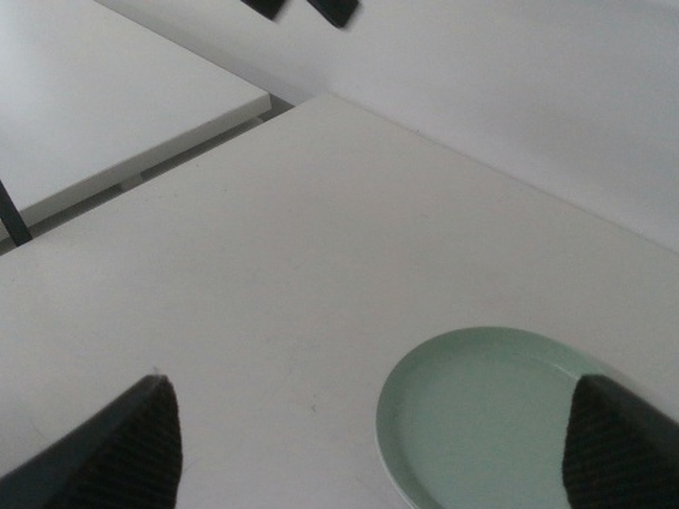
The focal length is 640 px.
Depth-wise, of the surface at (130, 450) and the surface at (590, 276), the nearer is the surface at (130, 450).
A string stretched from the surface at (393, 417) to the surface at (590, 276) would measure 24.4cm.
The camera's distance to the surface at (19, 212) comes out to 71.2cm.
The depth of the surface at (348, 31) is 78.8cm.
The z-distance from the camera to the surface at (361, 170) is 73.9cm.
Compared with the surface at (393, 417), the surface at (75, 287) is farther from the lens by 13.5cm.
